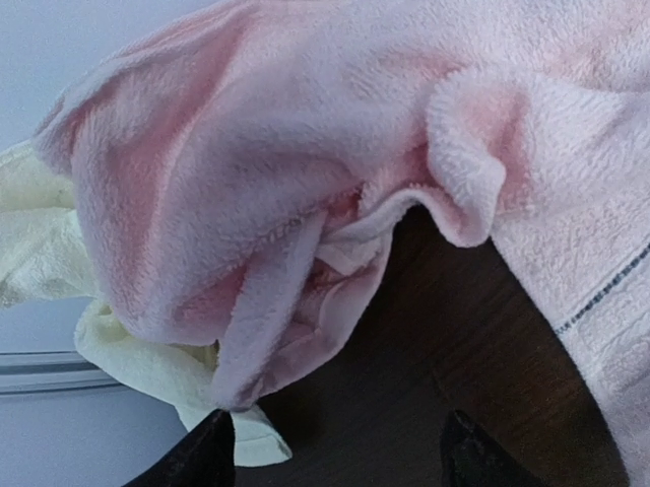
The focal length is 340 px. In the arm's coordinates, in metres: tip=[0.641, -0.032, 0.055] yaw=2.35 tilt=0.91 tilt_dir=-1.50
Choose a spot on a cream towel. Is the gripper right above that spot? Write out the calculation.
Cream towel: pixel (41, 244)
Going straight down, the gripper lands at: (404, 403)
Error right in the image: about -0.099 m
Error up in the image: about 0.058 m
Image right, in the arm's axes = (cos(yaw), sin(yaw)) = (cos(2.35), sin(2.35)) = (-0.703, 0.711)
Image up, in the arm's axes = (-sin(yaw), cos(yaw)) = (-0.711, -0.703)
Move = error right * image right + error up * image up = -0.099 * (-0.703, 0.711) + 0.058 * (-0.711, -0.703) = (0.028, -0.111) m
New position = tip + move = (0.641, -0.032) + (0.028, -0.111) = (0.669, -0.143) m
Distance to move = sqrt(0.028^2 + (-0.111)^2) = 0.114 m
Lined up (within 0.02 m)? 0.114 >= 0.02, so no
